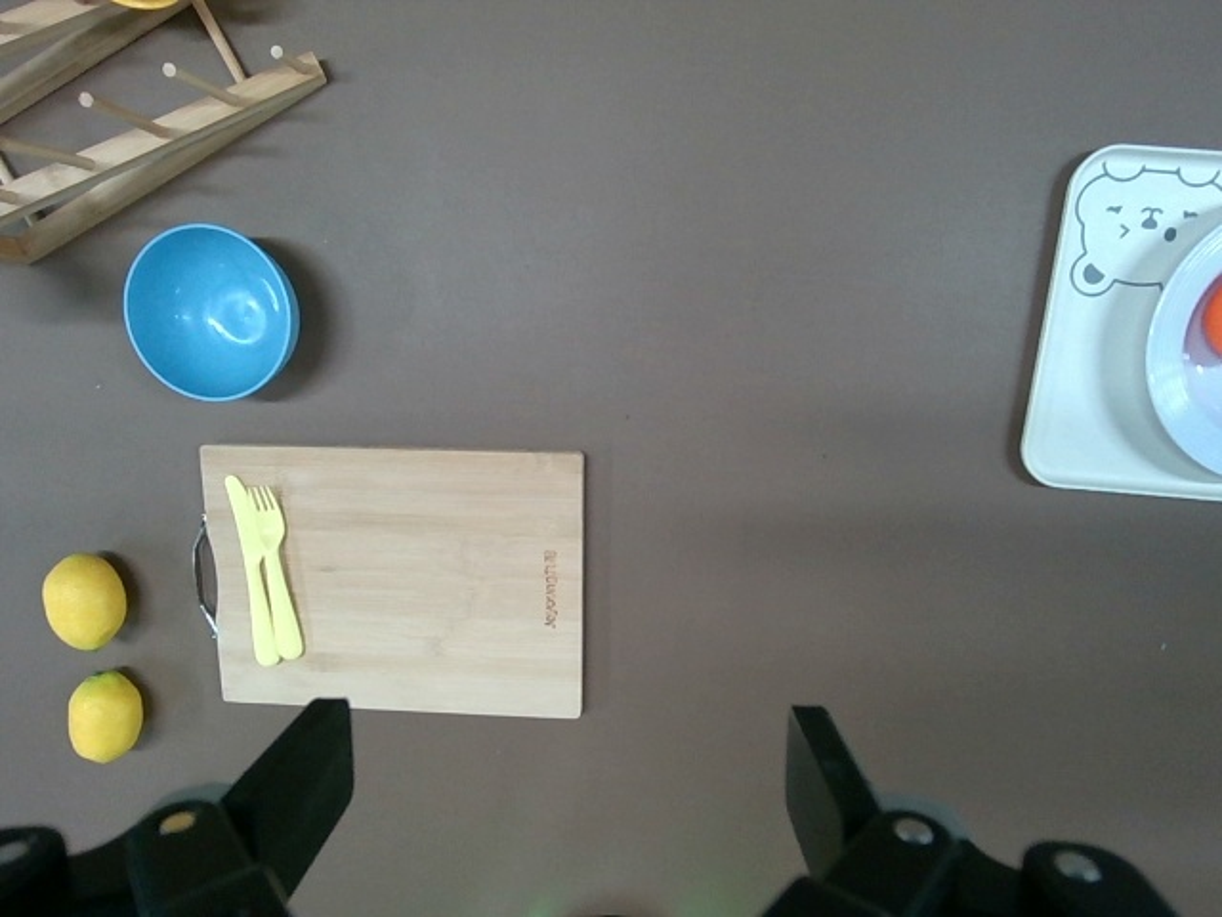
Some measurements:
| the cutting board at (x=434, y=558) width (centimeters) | 33 |
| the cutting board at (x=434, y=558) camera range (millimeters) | 639 |
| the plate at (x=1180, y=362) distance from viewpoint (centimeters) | 59 |
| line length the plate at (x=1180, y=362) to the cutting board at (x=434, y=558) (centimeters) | 63 |
